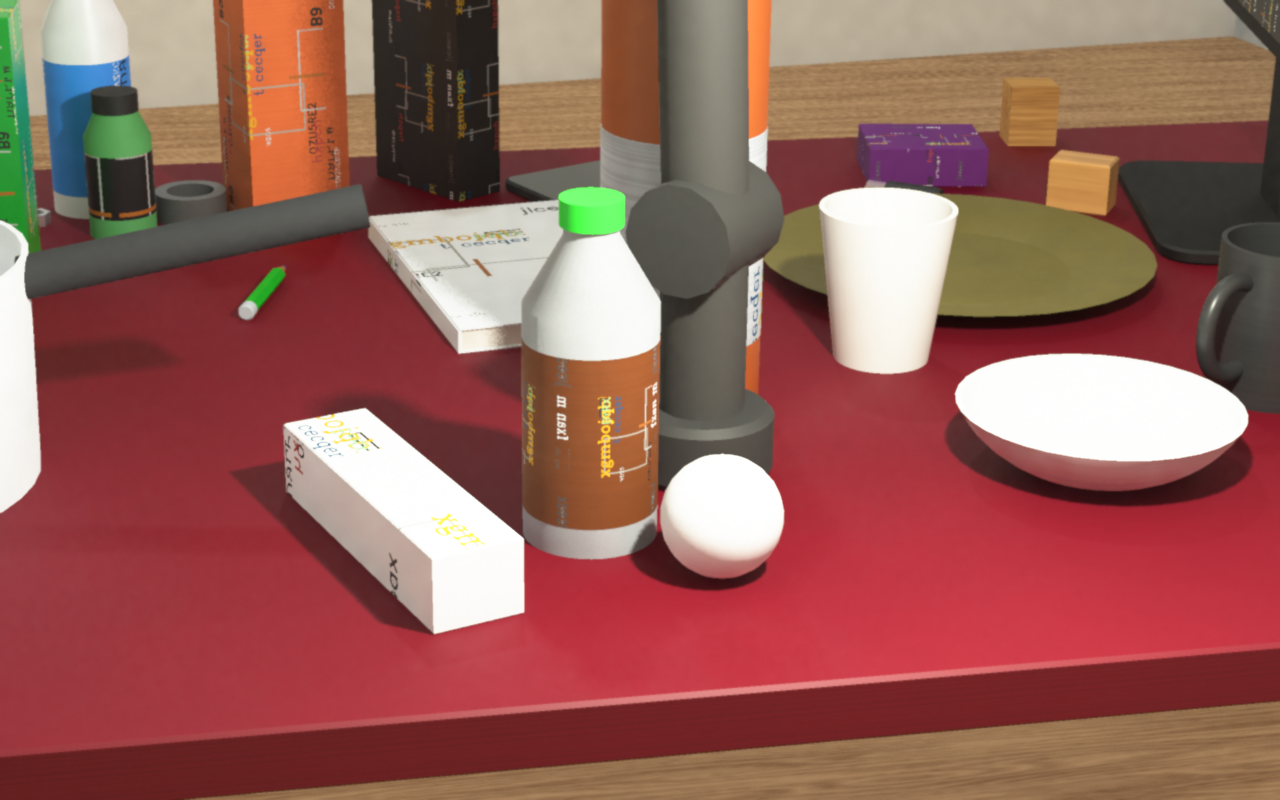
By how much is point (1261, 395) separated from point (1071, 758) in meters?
1.18

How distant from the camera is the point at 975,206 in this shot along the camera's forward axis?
5.196ft

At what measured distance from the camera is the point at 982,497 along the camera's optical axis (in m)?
1.16

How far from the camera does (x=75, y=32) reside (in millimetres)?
1528

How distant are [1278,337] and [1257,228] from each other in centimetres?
7.6

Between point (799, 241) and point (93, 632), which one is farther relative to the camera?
point (799, 241)

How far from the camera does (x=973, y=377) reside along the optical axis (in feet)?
4.01

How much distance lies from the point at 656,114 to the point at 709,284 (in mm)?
114

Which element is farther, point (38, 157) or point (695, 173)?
point (38, 157)

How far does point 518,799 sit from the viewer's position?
2293 mm

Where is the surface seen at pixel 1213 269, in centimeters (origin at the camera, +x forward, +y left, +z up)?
(150.3, -37.2, 8.5)

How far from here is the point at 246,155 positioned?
1.54 metres

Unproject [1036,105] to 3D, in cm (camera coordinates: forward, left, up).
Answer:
(176.7, -30.2, 22.5)

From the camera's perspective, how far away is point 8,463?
112.7 cm

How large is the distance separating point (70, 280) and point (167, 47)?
3.74 m

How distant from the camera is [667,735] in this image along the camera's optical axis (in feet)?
3.19

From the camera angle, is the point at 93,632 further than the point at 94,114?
No
